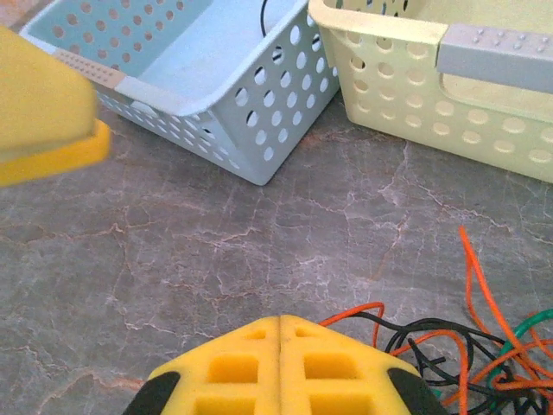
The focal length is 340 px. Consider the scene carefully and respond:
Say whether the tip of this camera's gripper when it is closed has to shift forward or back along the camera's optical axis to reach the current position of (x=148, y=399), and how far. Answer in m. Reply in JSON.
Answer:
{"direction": "back", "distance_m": 0.037}

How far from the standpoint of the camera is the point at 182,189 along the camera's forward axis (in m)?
0.238

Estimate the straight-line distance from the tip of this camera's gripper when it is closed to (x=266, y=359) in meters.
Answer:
0.026

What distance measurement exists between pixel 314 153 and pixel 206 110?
0.093 metres

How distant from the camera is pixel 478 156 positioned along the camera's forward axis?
174 mm

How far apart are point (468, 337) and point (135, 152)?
0.256m

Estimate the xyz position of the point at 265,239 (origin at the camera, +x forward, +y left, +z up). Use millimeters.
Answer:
(200, 8, -21)

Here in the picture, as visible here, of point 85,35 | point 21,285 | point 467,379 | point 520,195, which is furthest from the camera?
point 85,35

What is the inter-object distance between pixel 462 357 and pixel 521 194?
90 mm

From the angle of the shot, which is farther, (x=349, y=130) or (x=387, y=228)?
(x=349, y=130)

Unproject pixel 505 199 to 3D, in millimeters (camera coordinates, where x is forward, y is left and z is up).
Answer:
(170, -114, 3)

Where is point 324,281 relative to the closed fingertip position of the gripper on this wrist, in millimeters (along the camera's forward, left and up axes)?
(84, -23, -5)

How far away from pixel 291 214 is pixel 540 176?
0.419 feet

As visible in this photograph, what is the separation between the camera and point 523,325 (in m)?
0.142

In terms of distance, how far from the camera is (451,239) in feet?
0.552

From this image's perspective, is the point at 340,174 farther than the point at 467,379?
Yes

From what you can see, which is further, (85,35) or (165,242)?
(85,35)

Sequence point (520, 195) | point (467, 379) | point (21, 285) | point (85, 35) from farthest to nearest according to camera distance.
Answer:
point (85, 35), point (21, 285), point (520, 195), point (467, 379)

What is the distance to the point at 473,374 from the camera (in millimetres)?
140

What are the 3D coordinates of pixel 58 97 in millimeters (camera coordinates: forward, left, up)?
(83, 55, 27)

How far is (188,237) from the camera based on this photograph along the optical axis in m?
0.217

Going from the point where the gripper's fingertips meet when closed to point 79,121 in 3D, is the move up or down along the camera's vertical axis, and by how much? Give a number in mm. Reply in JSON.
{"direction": "up", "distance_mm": 57}

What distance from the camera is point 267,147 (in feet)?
0.638

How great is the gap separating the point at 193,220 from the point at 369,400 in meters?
0.182

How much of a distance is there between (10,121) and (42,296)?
20.2cm

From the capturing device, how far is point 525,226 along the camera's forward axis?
0.161m

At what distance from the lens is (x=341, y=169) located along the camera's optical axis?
0.207 metres
